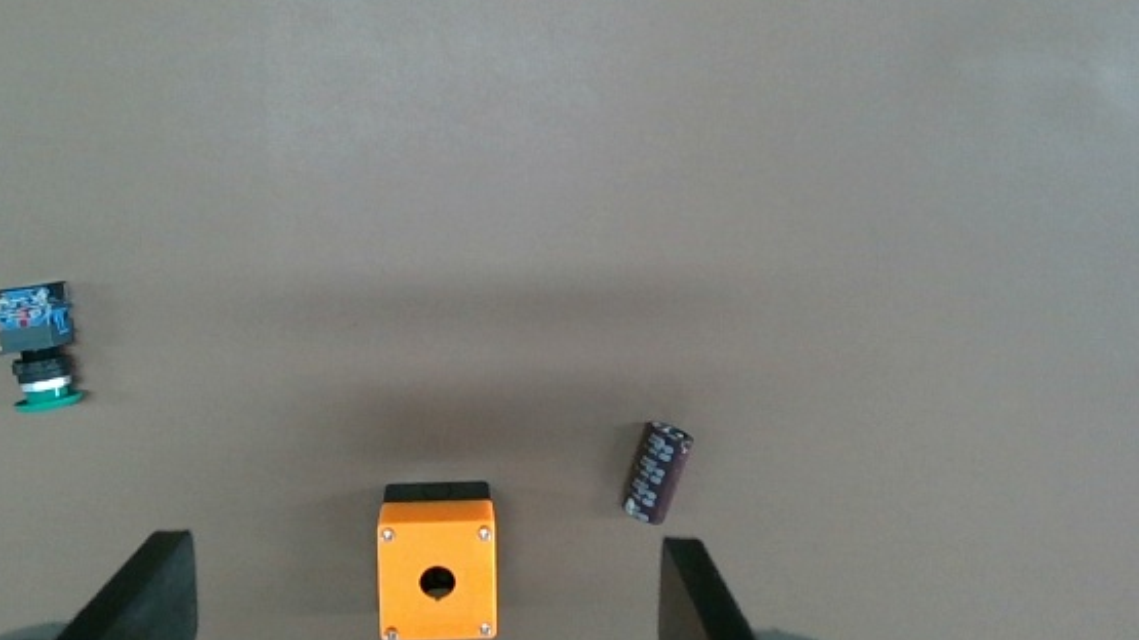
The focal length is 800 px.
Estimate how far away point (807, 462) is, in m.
0.555
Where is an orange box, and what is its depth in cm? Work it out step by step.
Pixel: (434, 542)
Opposite edges: (379, 564), (496, 560)
Span in pixels = sqrt((496 - 379)^2 + (564 - 560)^2) = 117 px
Actual span ≈ 7.1 cm
Depth = focal length * actual span / span in pixels = 800 * 7.1 / 117 = 48.5 cm
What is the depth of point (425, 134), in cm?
50.9
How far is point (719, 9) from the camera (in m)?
0.507
